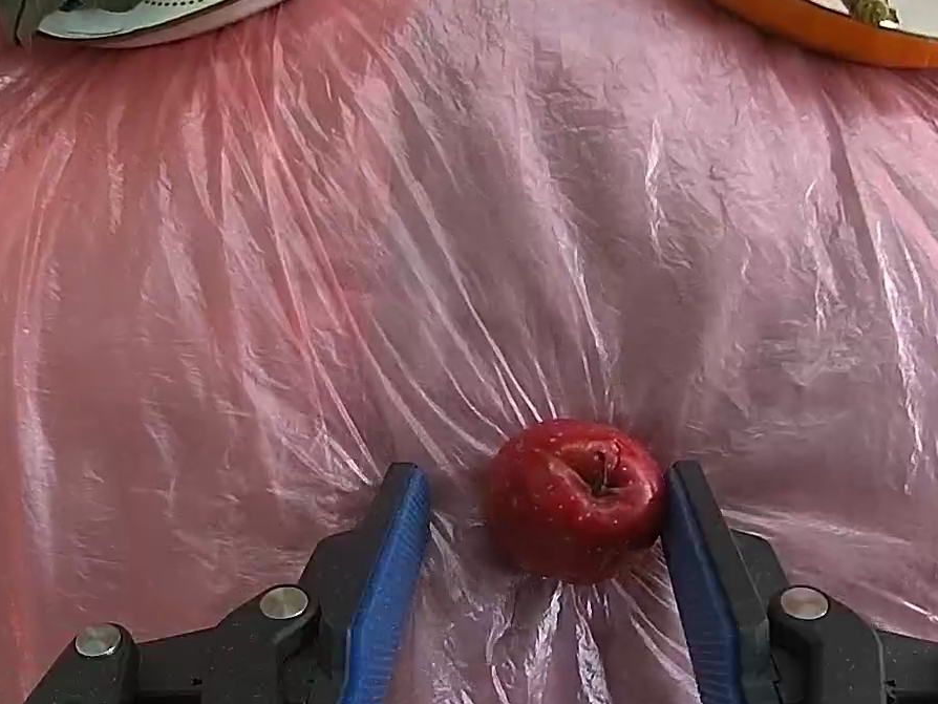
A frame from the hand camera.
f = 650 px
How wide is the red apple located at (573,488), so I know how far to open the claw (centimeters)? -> 3.0 cm.
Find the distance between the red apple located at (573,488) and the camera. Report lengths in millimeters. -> 103 mm.
